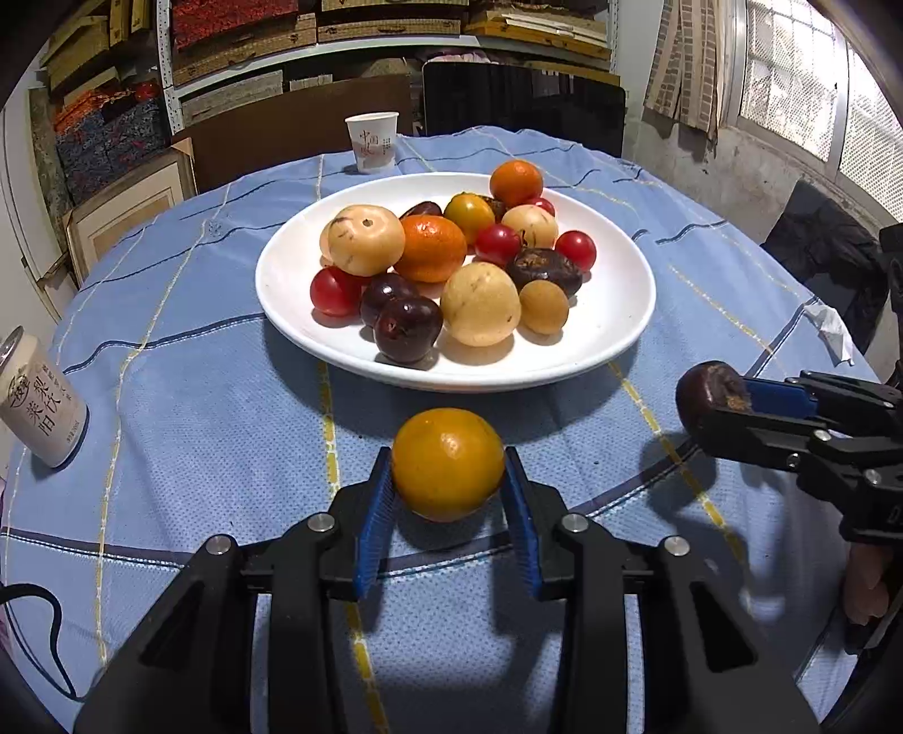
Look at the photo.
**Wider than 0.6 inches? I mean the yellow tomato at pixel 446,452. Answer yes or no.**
Yes

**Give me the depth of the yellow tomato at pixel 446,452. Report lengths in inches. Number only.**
3.9

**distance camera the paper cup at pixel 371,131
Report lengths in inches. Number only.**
14.3

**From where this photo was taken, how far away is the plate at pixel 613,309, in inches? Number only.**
7.6

